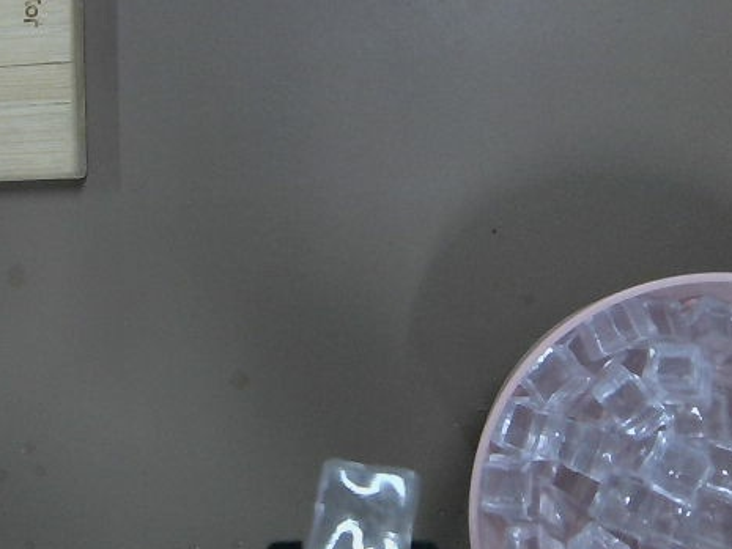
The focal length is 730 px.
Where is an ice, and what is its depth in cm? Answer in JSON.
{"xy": [367, 504], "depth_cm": 16.6}
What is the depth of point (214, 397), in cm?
40.7
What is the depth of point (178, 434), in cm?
40.9
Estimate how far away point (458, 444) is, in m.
0.39
